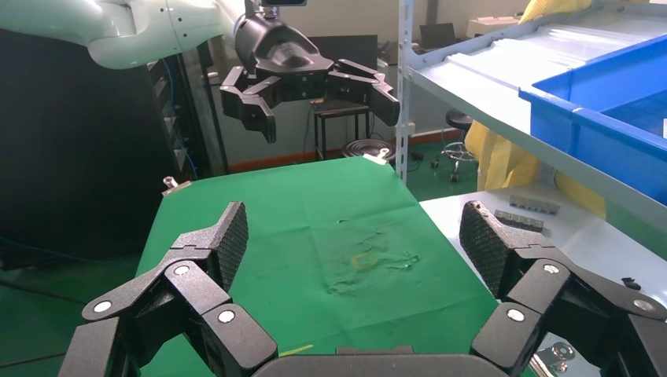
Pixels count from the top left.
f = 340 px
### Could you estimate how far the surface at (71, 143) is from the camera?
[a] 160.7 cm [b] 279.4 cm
[a] 160.7 cm

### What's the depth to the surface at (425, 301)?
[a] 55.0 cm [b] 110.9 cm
[a] 55.0 cm

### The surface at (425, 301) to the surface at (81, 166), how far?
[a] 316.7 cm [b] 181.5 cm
[b] 181.5 cm

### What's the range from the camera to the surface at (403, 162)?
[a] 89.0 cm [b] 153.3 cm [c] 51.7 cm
[a] 89.0 cm

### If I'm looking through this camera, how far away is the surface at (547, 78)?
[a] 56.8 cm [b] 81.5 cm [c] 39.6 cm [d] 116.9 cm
[c] 39.6 cm

